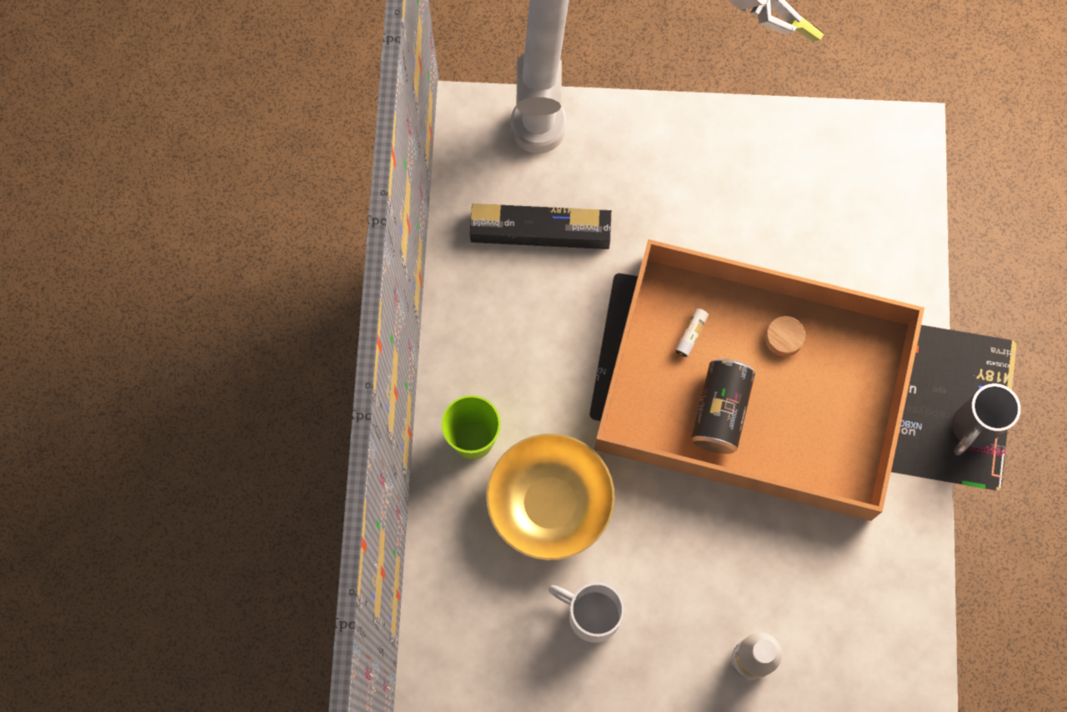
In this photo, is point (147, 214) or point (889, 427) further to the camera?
point (147, 214)

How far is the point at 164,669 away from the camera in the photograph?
9.637 ft

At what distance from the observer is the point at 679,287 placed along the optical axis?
232.6cm

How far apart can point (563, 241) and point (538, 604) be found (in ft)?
1.716

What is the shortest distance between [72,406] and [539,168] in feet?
3.915

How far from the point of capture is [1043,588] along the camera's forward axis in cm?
297.7

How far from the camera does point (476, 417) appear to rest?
225.2 cm

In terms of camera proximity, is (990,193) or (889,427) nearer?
(889,427)

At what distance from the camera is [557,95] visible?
2221 millimetres

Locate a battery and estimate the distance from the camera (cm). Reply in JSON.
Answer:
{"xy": [691, 333], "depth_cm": 228.5}

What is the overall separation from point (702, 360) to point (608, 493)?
0.816 feet

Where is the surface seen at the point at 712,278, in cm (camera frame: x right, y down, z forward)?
(26.1, -11.2, 232.9)

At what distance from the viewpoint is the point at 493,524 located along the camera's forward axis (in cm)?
217.9

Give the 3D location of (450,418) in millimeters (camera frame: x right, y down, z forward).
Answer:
(-115, 86, 2205)

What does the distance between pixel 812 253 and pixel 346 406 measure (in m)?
1.087

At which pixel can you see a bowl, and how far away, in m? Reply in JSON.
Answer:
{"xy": [550, 496], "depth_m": 2.243}

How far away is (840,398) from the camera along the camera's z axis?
2281 mm

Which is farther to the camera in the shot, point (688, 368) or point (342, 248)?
point (342, 248)

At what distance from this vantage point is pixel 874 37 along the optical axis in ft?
10.748
